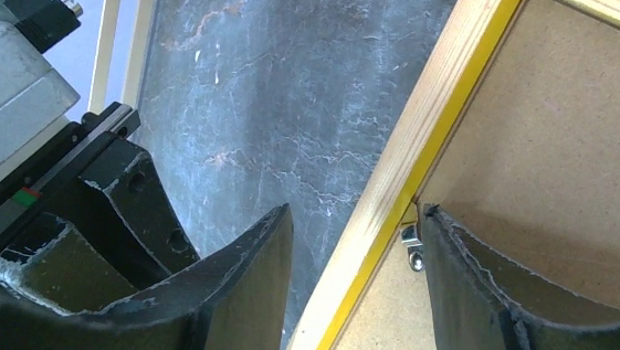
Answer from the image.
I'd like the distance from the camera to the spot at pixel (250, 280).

0.093 m

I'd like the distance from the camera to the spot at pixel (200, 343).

0.066 m

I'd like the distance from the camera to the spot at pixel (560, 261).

0.116 m

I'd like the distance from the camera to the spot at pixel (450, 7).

0.162 m

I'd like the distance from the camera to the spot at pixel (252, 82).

0.289 m

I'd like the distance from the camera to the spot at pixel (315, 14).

0.235 m

